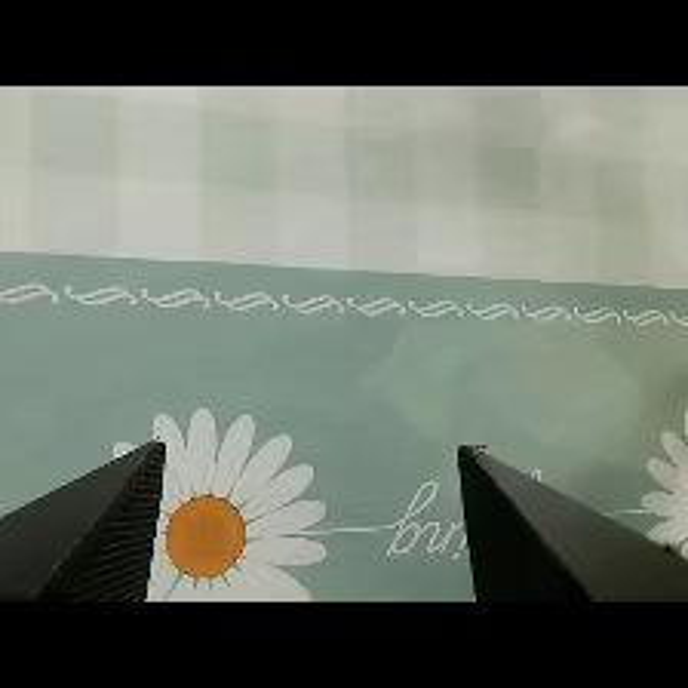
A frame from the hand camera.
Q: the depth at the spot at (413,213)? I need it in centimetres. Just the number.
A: 39.6
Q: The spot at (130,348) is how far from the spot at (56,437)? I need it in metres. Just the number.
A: 0.051
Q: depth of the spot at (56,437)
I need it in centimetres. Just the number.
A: 32.8
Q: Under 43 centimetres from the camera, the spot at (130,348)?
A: Yes
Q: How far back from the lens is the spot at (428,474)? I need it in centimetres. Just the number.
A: 38.3
